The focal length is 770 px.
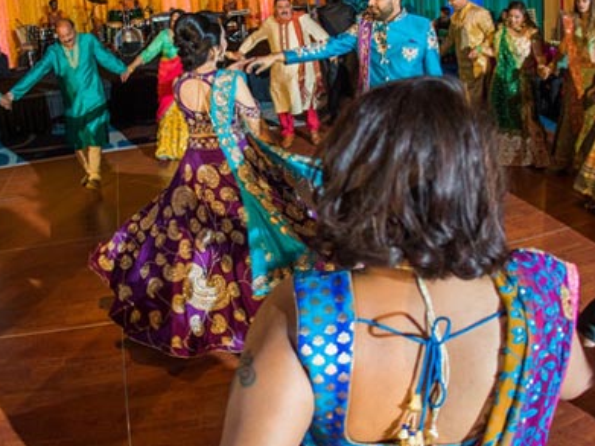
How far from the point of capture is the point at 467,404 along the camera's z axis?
41.1 inches

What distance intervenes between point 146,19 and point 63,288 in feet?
26.8

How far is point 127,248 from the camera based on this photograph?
3734 mm

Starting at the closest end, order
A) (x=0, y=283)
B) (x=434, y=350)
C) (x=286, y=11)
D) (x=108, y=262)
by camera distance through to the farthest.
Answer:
(x=434, y=350)
(x=108, y=262)
(x=0, y=283)
(x=286, y=11)

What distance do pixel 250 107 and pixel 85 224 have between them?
2651mm

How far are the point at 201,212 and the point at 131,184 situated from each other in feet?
10.2

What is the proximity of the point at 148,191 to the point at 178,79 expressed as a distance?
9.24ft

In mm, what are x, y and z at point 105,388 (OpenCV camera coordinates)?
(-863, 742, 3447)

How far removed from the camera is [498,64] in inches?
244

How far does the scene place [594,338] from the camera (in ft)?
5.14

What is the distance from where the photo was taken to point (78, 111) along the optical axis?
6386 mm

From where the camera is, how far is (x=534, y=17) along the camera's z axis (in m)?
8.58

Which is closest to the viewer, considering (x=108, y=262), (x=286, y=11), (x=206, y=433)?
(x=206, y=433)

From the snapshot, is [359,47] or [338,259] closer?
[338,259]

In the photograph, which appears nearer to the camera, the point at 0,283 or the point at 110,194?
the point at 0,283

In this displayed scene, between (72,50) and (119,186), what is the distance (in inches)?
47.2

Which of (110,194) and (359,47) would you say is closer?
(359,47)

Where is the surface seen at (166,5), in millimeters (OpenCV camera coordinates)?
(-2224, -3694, 12805)

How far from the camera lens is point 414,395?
101 cm

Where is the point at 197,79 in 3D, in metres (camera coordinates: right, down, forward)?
(-0.47, -0.67, 3.55)

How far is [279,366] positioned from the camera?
3.01 ft

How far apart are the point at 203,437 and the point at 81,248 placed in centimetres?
238

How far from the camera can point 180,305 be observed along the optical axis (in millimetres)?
3533
